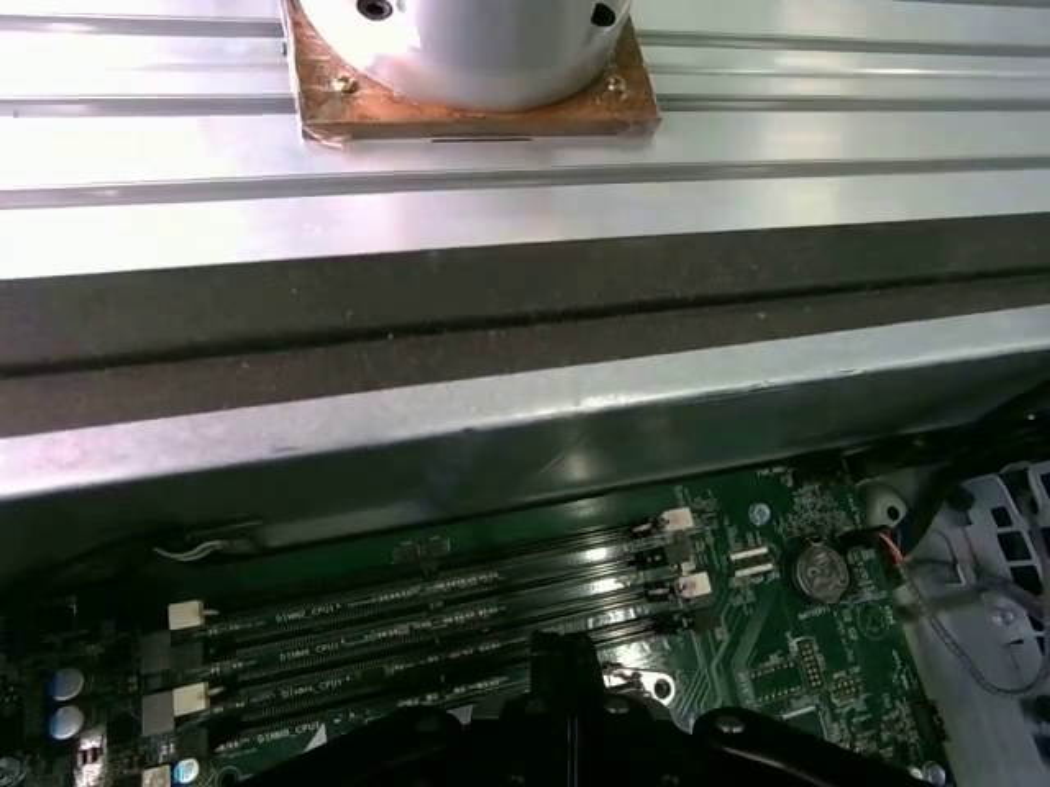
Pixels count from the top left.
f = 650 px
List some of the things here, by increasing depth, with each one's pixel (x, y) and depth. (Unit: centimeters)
green motherboard: [766, 591]; 22.2 cm
silver metal cylinder: [468, 54]; 24.9 cm

